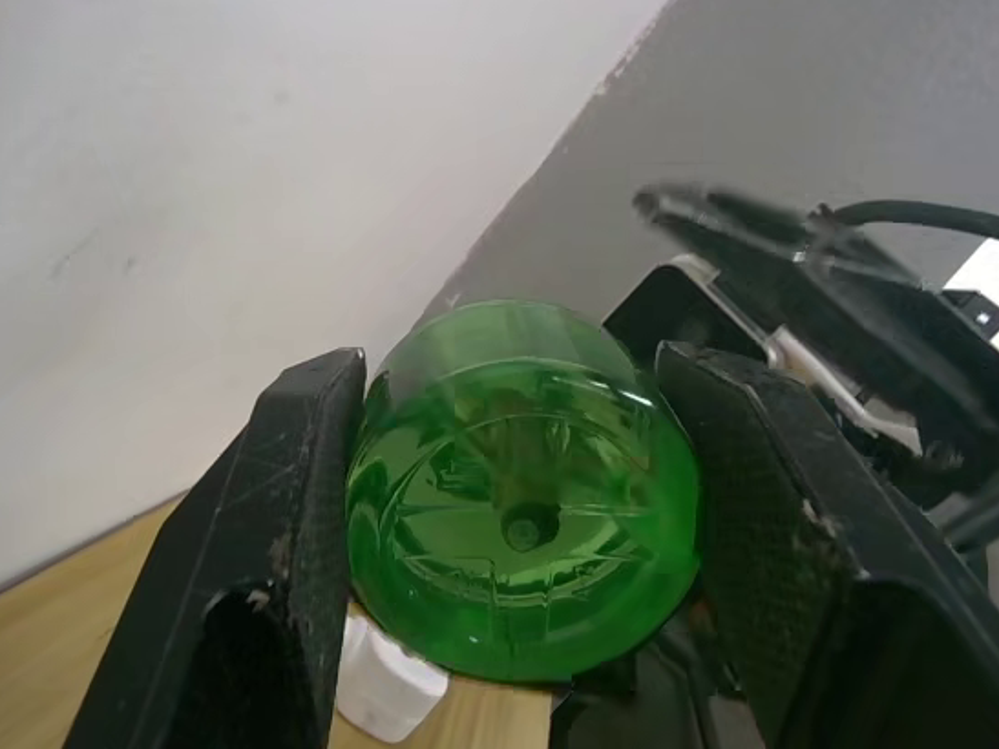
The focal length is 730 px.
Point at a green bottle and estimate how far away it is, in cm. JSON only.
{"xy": [521, 497], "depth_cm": 8.5}
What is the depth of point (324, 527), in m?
0.072
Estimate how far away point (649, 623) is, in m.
0.087
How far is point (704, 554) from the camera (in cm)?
8.5
